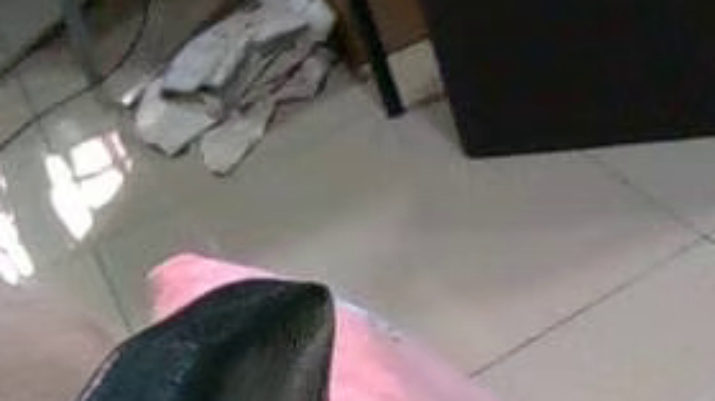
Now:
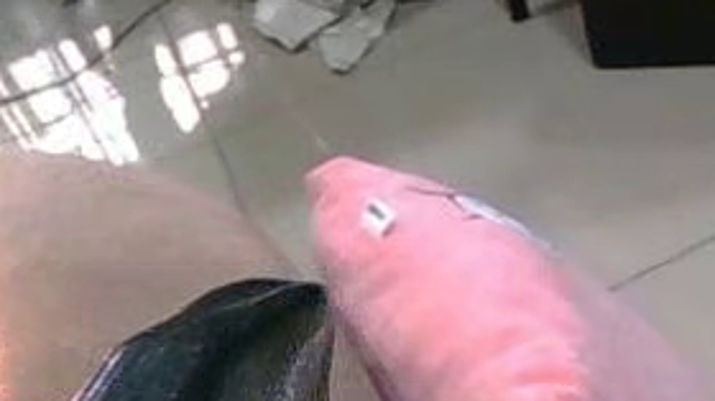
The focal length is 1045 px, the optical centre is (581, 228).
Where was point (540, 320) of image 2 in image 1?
[361, 393]
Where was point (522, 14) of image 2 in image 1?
[396, 109]
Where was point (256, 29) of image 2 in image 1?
[137, 136]
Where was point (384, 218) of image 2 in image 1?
hidden
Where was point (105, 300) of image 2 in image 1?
out of view
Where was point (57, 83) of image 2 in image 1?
out of view
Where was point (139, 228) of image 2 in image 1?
out of view
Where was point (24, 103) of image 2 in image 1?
out of view
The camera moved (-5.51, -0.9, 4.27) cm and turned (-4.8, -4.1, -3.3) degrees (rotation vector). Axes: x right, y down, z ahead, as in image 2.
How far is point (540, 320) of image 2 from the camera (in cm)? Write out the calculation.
Match in image 1: (361, 393)
Lens distortion: small
Corrected for the turn = (361, 393) rotated by (4.8, 4.1, 3.3) degrees = (433, 292)
Shift in x = 433 - 540 = -107 px
Pixels from centre = 433 - 581 = -148 px
Depth = (focal length * move right - pixels from centre * move ahead) / shift = (1045 * (-5.51) - (-148) * 4.27) / (-107) = (-5757.95 - (-631.96)) / (-107) = -5125.99 / (-107) = 47.9 cm
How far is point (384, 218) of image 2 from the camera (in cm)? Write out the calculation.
Match in image 1: hidden, so can't triangulate
Depth: about 55.3 cm
